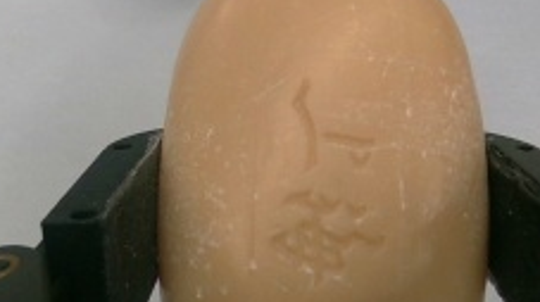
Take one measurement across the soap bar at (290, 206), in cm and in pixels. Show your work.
True span ≈ 5.7 cm
Edge pixels: (160, 206), (486, 206)
Apparent span = 486 − 160 = 326 px
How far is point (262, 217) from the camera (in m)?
0.079
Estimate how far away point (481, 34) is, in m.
0.201
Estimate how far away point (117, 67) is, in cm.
19.8
